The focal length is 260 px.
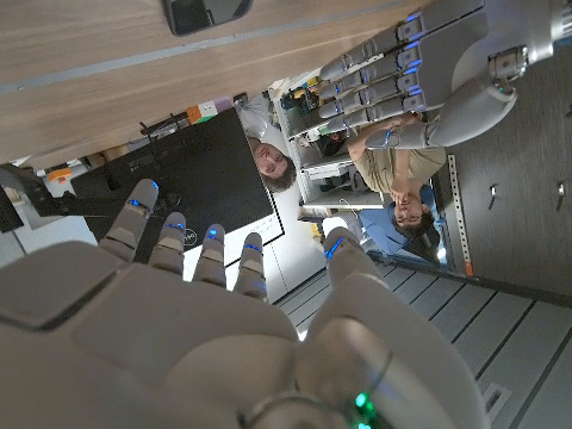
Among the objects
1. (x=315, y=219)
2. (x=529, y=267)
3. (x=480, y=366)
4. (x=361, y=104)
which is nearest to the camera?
(x=361, y=104)

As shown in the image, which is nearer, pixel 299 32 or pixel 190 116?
pixel 299 32

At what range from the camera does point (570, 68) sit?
128.6 centimetres

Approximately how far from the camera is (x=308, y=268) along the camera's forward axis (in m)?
2.692

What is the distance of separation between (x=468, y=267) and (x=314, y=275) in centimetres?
125.8

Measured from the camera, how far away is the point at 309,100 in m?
2.111

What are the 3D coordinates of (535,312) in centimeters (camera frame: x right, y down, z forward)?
(147.0, 54.2, 168.8)

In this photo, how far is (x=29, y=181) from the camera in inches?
23.11

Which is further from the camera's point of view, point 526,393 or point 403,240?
point 403,240

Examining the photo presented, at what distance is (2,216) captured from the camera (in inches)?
17.33

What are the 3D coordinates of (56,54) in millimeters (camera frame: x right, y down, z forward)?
(-198, -127, 214)

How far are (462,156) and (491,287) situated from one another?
0.870 metres

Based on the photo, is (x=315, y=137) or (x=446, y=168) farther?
(x=315, y=137)

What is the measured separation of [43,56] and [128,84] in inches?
4.77

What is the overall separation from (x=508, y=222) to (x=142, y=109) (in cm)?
202.4

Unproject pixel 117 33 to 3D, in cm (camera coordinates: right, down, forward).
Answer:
(-15.0, -14.7, 22.5)

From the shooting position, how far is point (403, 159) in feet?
5.212

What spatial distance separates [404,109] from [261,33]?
0.206m

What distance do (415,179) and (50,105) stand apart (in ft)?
5.554

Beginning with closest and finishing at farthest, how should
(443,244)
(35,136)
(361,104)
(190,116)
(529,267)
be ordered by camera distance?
(361,104)
(35,136)
(190,116)
(529,267)
(443,244)

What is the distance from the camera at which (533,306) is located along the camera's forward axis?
172.4cm

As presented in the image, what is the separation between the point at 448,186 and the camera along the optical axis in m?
1.892

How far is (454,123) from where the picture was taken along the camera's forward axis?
0.836ft
